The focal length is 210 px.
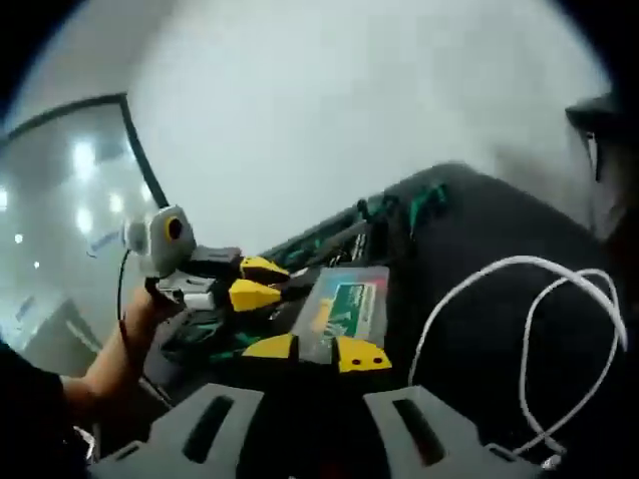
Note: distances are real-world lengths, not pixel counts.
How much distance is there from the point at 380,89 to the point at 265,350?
70.0cm

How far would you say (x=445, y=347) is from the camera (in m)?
0.110

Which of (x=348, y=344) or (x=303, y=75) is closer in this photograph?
(x=348, y=344)

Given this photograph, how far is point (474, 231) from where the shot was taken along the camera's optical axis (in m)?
0.199

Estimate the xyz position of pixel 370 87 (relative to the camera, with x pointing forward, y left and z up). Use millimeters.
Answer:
(520, -159, 469)

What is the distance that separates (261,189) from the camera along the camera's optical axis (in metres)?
0.792

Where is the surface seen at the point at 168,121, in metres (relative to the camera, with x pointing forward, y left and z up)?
(0.760, 0.779, 0.608)

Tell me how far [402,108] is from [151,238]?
2.244ft

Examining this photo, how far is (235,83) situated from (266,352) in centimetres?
89.5

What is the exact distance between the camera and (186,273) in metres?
0.208

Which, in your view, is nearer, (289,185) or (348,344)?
(348,344)

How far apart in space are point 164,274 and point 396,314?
0.225 metres

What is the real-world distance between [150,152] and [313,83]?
1.024 meters

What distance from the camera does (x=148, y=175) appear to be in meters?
0.929

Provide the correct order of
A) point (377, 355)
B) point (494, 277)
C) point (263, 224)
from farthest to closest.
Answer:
point (263, 224)
point (494, 277)
point (377, 355)

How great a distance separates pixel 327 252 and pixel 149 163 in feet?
4.175

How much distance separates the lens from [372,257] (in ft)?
0.811

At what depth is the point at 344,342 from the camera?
0.313ft

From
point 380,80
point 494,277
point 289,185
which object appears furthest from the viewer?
point 289,185

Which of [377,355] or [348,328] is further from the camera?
[348,328]

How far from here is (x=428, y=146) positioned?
0.555m

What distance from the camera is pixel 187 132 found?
76.2 cm

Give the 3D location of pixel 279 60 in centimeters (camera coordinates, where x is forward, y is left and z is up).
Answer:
(53.8, 13.9, 62.8)
